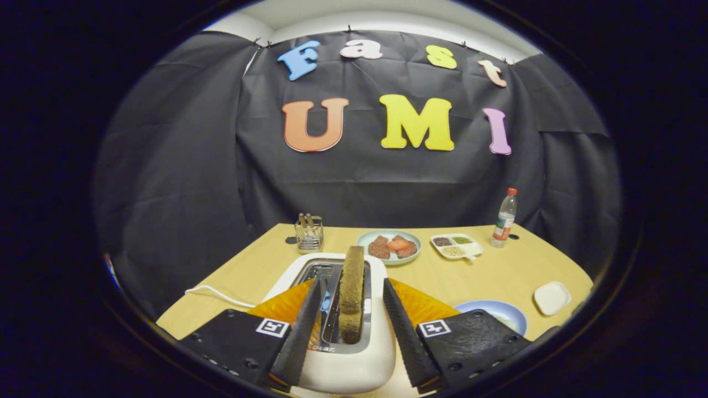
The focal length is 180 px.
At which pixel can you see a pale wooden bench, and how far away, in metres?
(498, 270), 0.349 metres

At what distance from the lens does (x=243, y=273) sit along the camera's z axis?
370mm

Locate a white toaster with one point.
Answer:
[354, 360]

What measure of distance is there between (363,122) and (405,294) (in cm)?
81.6

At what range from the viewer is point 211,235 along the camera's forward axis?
0.59 m

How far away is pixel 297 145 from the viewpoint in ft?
2.55

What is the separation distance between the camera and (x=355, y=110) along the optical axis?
741 millimetres

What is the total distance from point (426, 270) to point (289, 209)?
0.70m

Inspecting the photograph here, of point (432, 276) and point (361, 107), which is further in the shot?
point (361, 107)

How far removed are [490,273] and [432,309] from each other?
0.44 meters

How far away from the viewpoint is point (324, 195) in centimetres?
82.3

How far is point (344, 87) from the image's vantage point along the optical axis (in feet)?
2.33

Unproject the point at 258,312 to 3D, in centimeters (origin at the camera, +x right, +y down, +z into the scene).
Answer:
(-6.0, 7.5, 7.2)

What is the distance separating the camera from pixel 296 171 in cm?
80.2

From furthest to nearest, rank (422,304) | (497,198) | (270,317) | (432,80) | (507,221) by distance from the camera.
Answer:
(497,198), (432,80), (507,221), (422,304), (270,317)

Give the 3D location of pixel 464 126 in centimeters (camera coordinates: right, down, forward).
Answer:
(53.5, -44.0, 70.9)

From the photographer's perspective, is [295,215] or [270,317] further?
[295,215]

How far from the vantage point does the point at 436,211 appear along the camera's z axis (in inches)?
31.99

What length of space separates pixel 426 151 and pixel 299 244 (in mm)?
698
